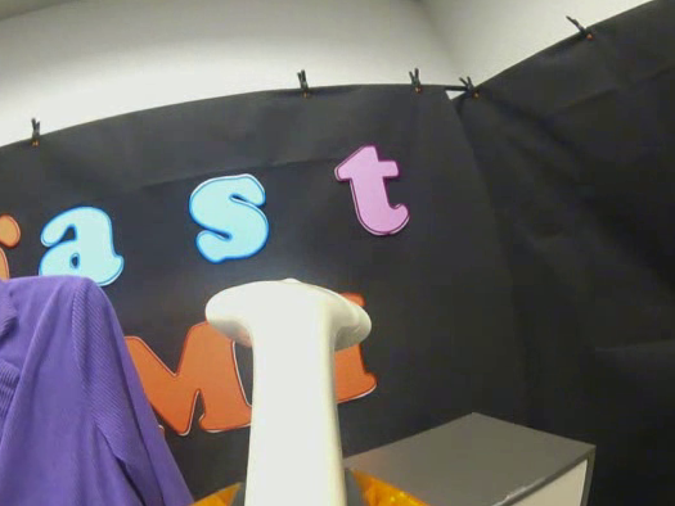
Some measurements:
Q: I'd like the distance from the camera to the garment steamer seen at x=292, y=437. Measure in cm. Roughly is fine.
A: roughly 11 cm
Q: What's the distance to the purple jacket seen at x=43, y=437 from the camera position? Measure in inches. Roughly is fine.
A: roughly 11 in
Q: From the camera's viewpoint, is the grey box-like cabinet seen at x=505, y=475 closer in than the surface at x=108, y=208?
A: yep
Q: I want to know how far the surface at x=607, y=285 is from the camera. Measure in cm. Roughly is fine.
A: roughly 102 cm
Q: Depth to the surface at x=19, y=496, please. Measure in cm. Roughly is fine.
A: roughly 25 cm
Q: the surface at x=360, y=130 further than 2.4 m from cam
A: nope
